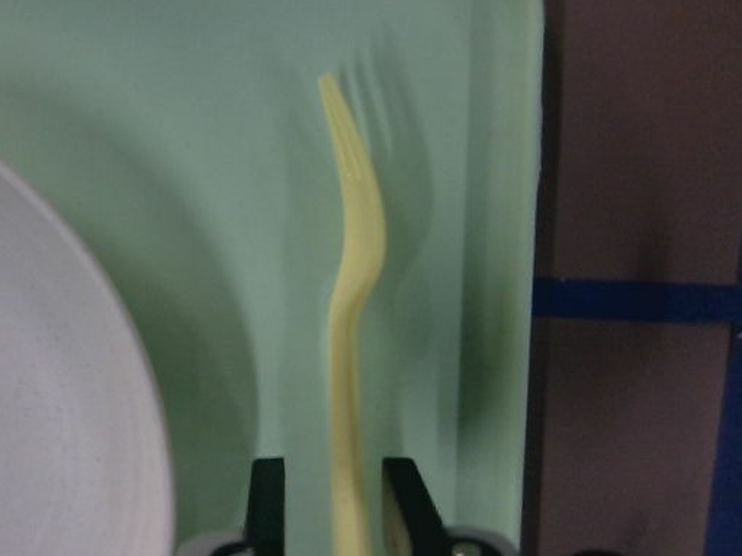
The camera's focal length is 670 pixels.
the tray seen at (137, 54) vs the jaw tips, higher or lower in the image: Higher.
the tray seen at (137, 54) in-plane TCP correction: Left 2 inches, then up 4 inches.
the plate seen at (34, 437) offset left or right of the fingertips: Left 3 inches.
